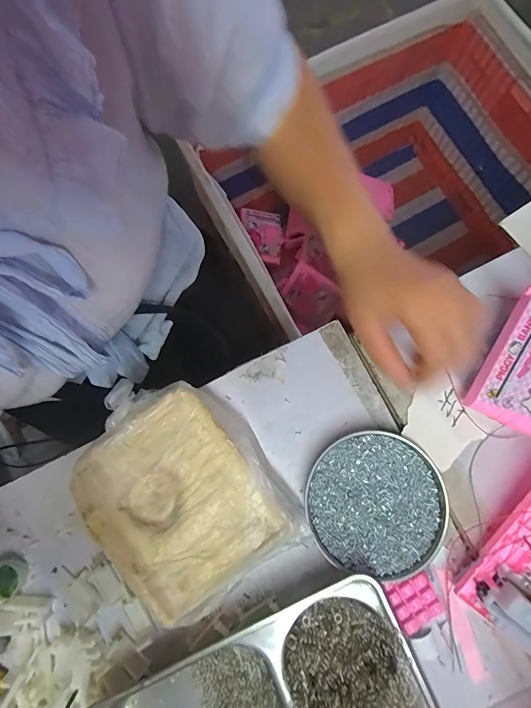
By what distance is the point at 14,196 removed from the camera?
0.202m

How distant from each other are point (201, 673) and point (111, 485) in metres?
0.194

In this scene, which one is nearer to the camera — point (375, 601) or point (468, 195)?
point (375, 601)

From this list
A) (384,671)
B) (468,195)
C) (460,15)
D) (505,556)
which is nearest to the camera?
(384,671)

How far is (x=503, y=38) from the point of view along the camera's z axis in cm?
82.4

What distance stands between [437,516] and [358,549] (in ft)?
0.277

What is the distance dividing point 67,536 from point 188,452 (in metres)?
0.157

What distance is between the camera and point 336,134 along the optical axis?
319 mm

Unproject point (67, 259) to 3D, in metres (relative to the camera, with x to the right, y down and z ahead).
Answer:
(-0.141, -0.068, 0.247)

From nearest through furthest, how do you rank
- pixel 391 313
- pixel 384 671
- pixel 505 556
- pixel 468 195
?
pixel 391 313 → pixel 384 671 → pixel 505 556 → pixel 468 195

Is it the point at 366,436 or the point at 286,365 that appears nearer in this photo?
the point at 366,436

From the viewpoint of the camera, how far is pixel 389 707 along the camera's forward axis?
0.274 meters

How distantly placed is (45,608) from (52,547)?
0.054m

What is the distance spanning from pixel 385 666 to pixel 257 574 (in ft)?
0.434

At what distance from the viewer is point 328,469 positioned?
35.6 centimetres

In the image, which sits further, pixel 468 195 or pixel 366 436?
pixel 468 195

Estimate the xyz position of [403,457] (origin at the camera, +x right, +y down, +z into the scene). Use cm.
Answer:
(14.0, 10.6, 35.3)

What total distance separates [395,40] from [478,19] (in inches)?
7.52

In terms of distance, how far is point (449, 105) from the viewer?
1031mm

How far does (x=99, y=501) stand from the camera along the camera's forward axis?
33.5cm

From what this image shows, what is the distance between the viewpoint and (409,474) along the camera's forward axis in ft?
1.154

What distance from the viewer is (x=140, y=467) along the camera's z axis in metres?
0.348

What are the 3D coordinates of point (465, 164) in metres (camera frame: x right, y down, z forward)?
(0.620, -0.588, 1.075)
